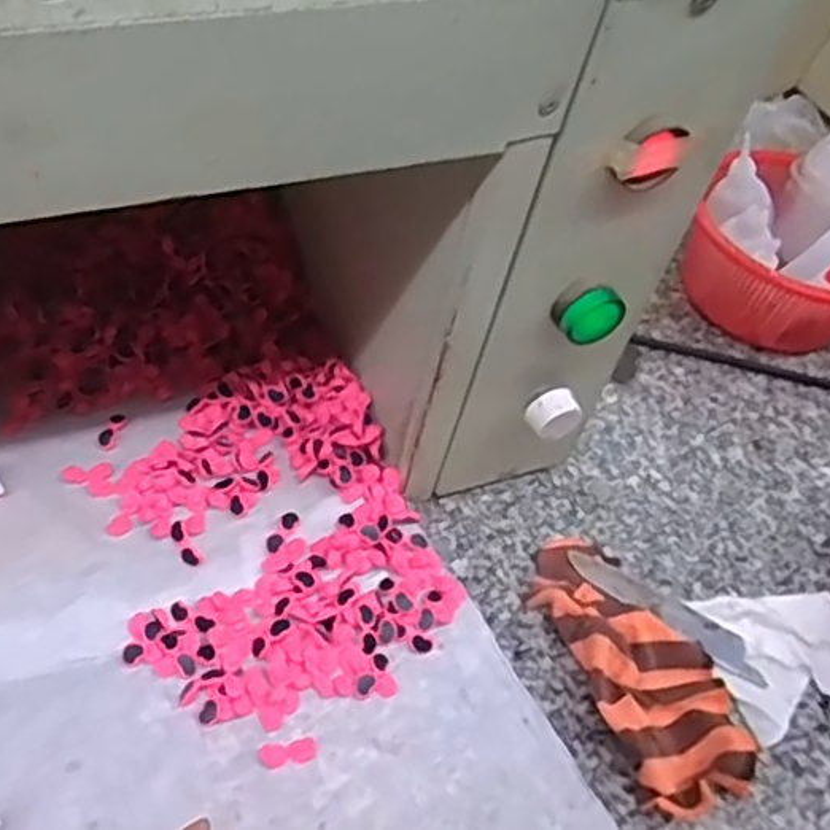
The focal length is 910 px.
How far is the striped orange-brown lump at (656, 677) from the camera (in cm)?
43.4
